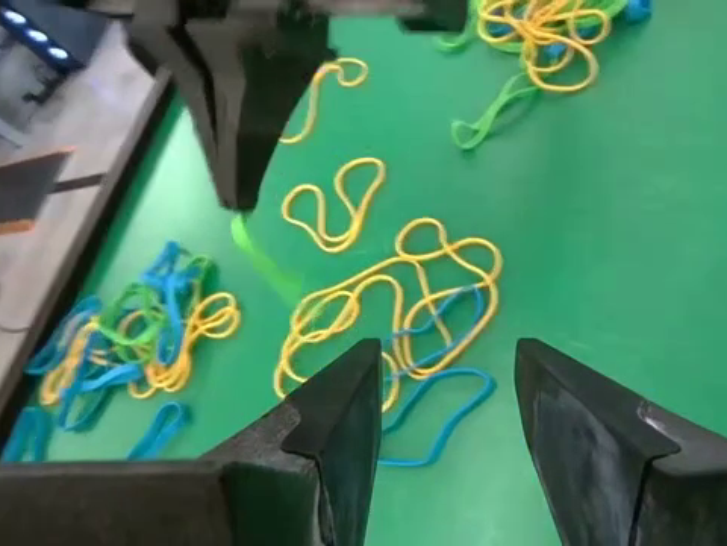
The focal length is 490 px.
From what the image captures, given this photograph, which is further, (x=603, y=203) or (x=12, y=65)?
(x=12, y=65)

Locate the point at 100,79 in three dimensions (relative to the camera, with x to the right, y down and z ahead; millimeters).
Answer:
(-1472, -1087, 2876)

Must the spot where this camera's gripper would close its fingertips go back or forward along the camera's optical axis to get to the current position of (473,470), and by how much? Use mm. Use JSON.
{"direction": "forward", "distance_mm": 126}

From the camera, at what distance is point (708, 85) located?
0.264 meters

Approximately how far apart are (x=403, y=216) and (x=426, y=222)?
0.77 inches

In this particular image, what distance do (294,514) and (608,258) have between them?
0.242 meters

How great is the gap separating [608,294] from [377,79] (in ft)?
0.863

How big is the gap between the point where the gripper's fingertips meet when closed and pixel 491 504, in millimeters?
151

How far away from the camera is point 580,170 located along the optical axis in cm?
27.9

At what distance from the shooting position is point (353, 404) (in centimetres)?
7.6

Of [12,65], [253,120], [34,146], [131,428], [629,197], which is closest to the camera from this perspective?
[253,120]

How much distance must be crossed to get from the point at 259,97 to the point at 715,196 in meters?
0.226

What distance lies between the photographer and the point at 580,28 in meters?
0.315

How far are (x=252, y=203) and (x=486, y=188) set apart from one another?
15.2cm

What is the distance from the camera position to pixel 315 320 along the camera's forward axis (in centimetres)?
32.1

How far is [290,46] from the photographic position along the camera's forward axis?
0.602ft

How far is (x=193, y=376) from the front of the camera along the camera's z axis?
1.150ft

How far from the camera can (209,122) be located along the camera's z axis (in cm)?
20.7

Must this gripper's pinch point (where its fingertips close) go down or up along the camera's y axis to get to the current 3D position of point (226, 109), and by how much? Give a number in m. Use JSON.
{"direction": "up", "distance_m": 0.085}

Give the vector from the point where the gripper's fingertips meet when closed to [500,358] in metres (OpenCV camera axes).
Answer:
(0.053, 0.025, 0.144)

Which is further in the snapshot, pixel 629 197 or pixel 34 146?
pixel 34 146

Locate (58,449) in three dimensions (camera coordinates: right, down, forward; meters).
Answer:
(-0.227, 0.132, 0.381)

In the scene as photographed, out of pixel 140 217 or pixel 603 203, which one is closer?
pixel 603 203

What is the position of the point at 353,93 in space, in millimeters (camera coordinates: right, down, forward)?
(-7, -150, 413)

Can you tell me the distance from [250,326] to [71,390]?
159 millimetres

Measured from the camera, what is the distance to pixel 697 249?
229 millimetres

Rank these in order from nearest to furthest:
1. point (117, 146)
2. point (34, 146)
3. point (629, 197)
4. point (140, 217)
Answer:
point (629, 197) → point (140, 217) → point (117, 146) → point (34, 146)
